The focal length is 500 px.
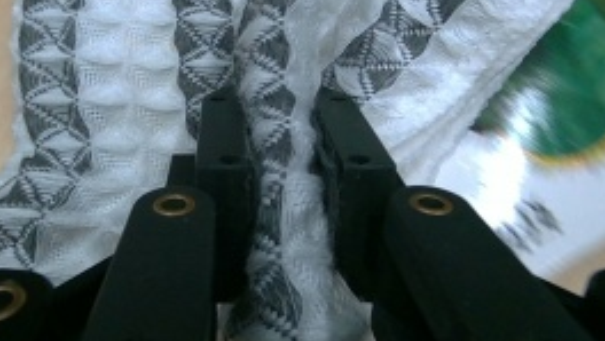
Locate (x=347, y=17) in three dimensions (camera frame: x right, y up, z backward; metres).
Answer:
(0.010, 0.035, -0.113)

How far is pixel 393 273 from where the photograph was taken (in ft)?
0.259

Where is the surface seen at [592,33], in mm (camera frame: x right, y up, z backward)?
(71, 34, -131)

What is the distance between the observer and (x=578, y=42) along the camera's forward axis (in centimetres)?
12.9

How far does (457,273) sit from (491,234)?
1.1cm

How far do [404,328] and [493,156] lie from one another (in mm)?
55

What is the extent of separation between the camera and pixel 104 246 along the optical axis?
0.321 feet

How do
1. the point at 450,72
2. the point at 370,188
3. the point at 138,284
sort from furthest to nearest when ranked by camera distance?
the point at 450,72, the point at 370,188, the point at 138,284

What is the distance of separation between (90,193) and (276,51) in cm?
4.9

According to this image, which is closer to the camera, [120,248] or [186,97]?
[120,248]

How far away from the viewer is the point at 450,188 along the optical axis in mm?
105

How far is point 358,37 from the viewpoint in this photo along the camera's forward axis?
115 mm

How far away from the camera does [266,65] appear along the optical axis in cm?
9.9

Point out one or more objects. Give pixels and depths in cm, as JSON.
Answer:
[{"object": "striped cloth", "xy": [134, 40], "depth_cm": 11.9}]

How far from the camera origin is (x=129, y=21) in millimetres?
121

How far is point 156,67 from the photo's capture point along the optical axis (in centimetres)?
11.7

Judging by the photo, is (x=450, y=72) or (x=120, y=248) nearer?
(x=120, y=248)
